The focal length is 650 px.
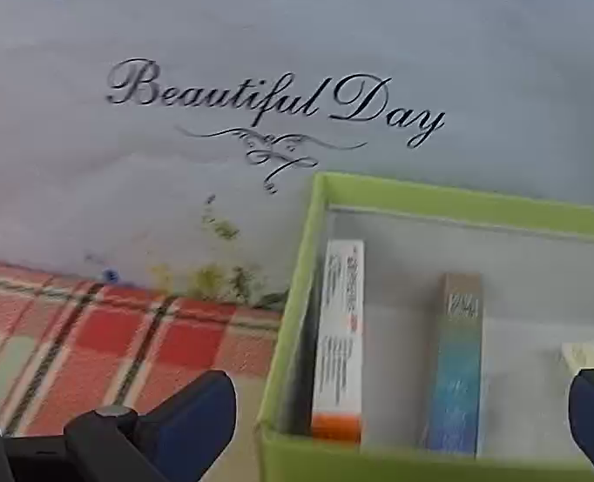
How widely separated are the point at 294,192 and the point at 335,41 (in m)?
0.09

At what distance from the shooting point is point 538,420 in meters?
0.32

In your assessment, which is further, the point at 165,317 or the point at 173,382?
the point at 165,317

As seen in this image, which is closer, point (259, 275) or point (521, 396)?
point (521, 396)

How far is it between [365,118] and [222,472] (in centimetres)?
18.5

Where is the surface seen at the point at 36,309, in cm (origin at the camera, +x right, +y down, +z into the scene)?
(-16.1, 4.2, 37.3)

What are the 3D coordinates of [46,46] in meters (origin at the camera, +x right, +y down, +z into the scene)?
(-0.135, -0.100, 0.314)

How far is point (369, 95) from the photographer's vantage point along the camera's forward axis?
305 millimetres

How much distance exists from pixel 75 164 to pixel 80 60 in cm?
6.5

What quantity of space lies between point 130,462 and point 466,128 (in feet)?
0.85

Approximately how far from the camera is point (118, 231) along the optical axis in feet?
1.25

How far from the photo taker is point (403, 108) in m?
0.31

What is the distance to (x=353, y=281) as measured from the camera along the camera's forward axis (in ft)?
0.99

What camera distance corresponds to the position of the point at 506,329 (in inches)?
14.27

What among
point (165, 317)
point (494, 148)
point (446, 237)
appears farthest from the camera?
point (165, 317)

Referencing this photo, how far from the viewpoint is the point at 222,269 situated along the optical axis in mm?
387

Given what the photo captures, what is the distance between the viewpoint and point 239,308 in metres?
0.39
